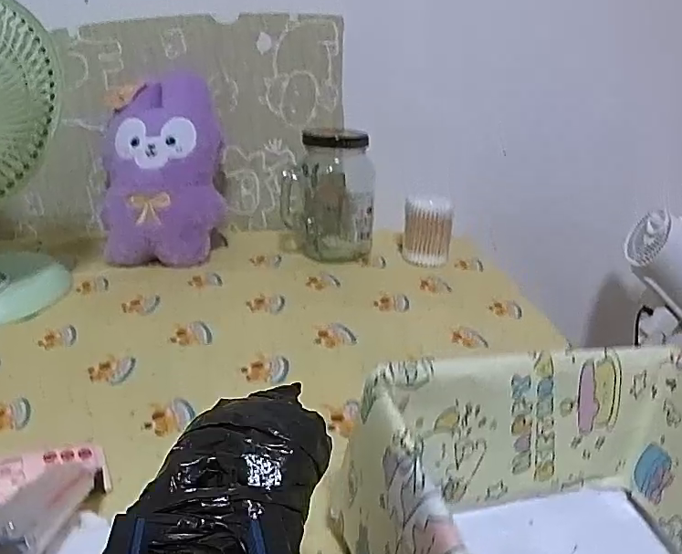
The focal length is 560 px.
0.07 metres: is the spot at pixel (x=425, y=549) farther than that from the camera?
yes
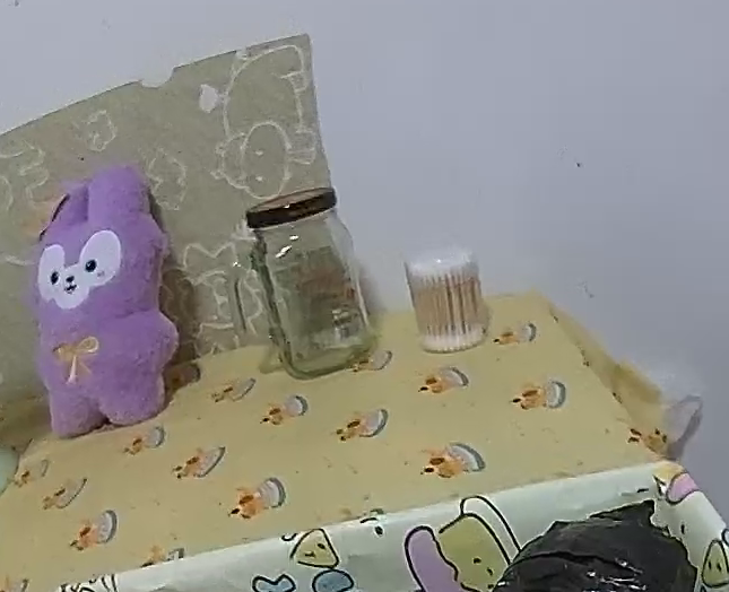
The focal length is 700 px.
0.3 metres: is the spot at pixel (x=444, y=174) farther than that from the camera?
yes
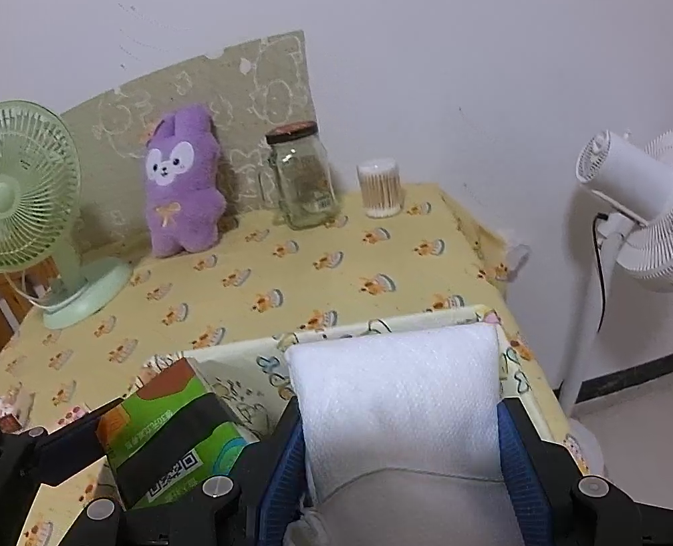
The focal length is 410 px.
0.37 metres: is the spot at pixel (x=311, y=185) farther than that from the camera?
yes
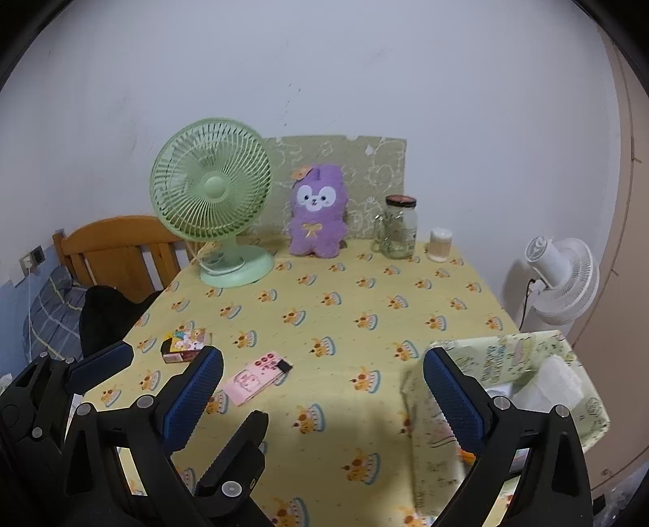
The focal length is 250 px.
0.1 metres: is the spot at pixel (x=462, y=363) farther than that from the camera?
yes
